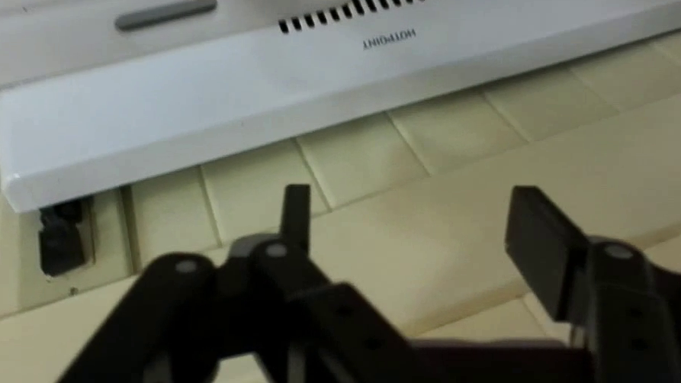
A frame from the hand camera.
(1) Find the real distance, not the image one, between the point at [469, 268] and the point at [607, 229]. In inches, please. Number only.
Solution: 3.6
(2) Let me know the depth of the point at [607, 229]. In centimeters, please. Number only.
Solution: 36.3
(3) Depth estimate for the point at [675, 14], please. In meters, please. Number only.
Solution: 0.489
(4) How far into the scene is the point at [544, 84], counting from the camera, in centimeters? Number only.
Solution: 48.4
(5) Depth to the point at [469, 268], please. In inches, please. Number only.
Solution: 13.8
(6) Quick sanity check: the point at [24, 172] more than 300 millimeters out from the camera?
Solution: yes
